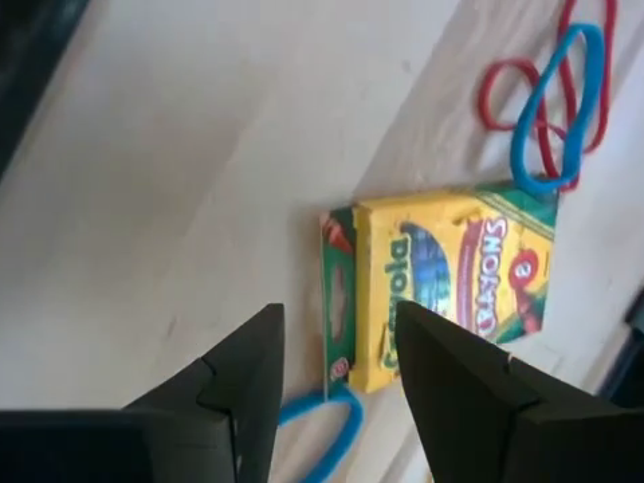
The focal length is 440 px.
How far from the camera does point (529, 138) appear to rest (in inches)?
7.20

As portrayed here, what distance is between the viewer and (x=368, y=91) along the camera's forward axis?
141 millimetres

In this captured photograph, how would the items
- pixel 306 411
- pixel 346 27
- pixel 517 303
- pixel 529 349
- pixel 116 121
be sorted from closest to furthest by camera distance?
1. pixel 116 121
2. pixel 346 27
3. pixel 306 411
4. pixel 517 303
5. pixel 529 349

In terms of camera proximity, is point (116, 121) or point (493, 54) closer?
point (116, 121)

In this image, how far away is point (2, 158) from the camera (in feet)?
0.318

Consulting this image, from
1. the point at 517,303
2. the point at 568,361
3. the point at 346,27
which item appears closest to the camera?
the point at 346,27

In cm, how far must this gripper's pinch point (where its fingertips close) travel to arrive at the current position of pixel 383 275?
4.4

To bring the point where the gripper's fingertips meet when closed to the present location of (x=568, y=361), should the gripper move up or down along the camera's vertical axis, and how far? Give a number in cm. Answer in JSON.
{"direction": "down", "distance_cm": 4.8}

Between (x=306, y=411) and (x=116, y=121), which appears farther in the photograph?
(x=306, y=411)

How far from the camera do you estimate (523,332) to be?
198 millimetres

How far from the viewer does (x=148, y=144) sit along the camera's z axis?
113 millimetres

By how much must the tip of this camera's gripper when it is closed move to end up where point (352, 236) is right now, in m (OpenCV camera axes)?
(0.004, -0.022, 0.036)

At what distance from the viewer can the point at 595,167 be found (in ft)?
0.699

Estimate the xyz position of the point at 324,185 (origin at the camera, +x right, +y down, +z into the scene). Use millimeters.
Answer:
(0, -18, 142)

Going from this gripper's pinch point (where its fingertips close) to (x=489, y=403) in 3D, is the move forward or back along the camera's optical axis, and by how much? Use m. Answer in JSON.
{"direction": "back", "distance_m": 0.045}

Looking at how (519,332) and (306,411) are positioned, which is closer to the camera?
(306,411)

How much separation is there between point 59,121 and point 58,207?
0.069 ft

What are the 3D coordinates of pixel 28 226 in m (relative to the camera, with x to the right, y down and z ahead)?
(-0.072, -0.004, 0.104)

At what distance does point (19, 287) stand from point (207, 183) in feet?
0.180

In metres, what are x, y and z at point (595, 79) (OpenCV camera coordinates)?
(0.115, -0.068, 0.187)

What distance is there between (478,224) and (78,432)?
0.509 ft

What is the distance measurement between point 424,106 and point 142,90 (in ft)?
0.307

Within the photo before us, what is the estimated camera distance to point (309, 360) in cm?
15.7

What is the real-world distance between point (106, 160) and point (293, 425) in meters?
0.113

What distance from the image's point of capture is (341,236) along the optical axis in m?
0.144

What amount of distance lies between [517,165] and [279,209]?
0.095 meters

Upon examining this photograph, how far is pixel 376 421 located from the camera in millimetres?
184
